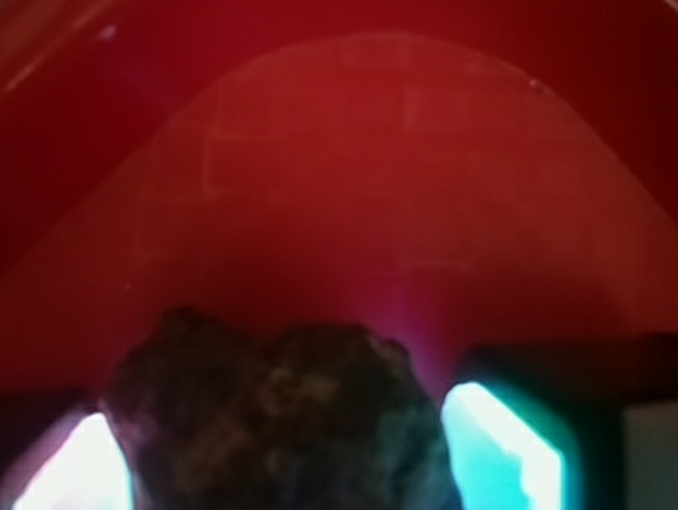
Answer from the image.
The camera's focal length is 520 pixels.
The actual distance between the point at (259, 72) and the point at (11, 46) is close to 32 mm.
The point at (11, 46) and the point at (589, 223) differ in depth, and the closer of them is the point at (11, 46).
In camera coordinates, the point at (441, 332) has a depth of 77 mm.
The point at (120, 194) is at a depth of 71 mm.
